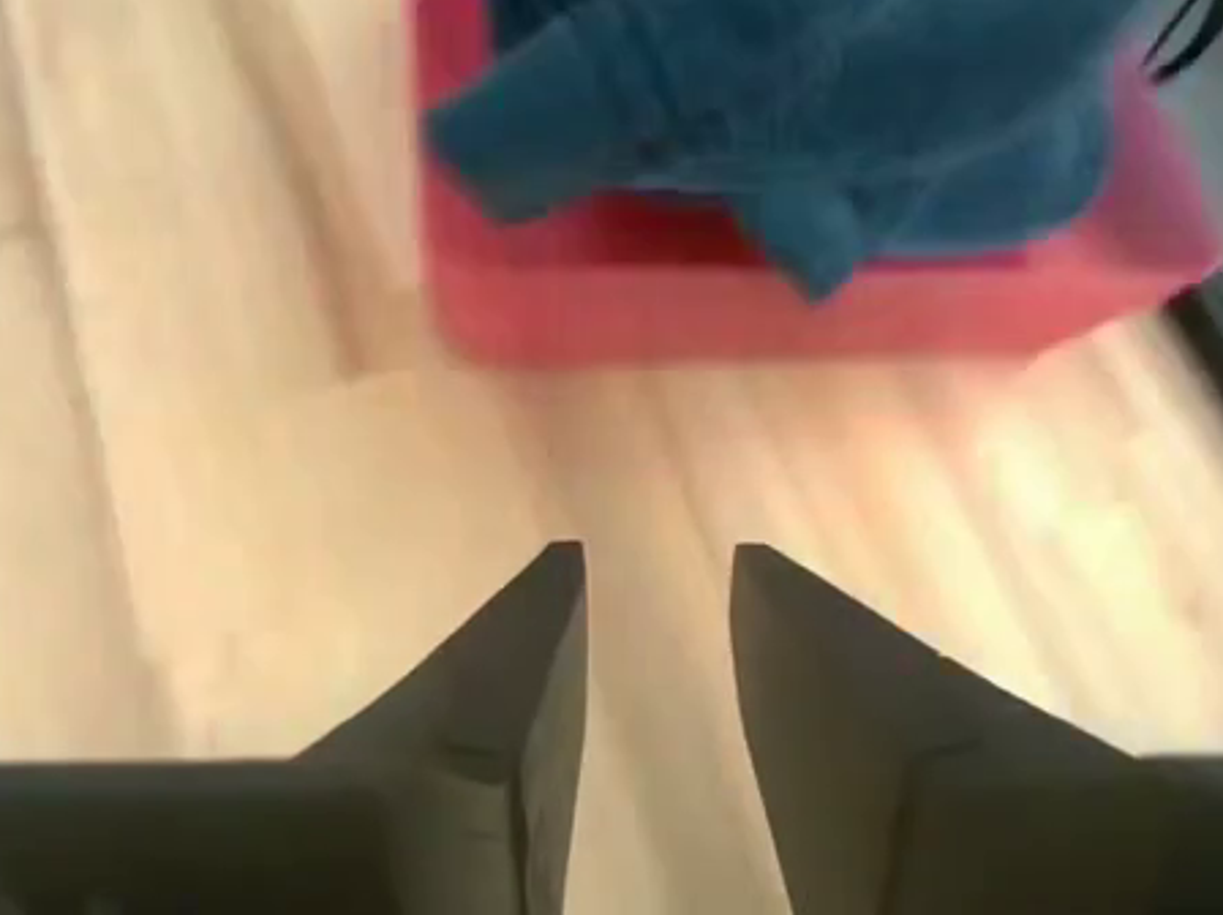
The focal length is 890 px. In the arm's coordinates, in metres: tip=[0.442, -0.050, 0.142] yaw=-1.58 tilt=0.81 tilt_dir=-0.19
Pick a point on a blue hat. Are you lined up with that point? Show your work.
Blue hat: at (848, 83)
Spot straight below the gripper: (522, 722)
Gap right in the image ≈ 0.062 m
Gap up in the image ≈ 0.138 m
Image right, in the arm's axes = (cos(yaw), sin(yaw)) = (cos(-1.58), sin(-1.58)) = (-0.009, -1.000)
Image up, in the arm's axes = (-sin(yaw), cos(yaw)) = (1.000, -0.009)
Move = gap right × image right + gap up × image up = 0.062 × (-0.009, -1.000) + 0.138 × (1.000, -0.009) = (0.137, -0.063) m
Goal = tip + move = (0.442, -0.050) + (0.137, -0.063) = (0.579, -0.113) m
Length of the move = √(0.137² + (-0.063)²) = 0.151 m
Lined up (within 0.02 m)? 0.151 ≥ 0.02, so no
